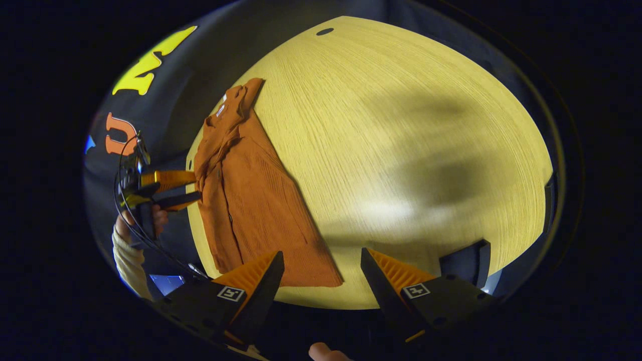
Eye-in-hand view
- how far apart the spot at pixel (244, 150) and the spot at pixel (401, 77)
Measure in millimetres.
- About 302 millimeters.
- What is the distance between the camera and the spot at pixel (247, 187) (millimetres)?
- Around 266 millimeters.
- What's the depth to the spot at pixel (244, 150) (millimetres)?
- I'd estimate 285 millimeters.
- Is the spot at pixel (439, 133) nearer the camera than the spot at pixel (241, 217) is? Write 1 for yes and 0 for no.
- 1
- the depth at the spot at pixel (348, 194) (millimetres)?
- 173 millimeters or so.
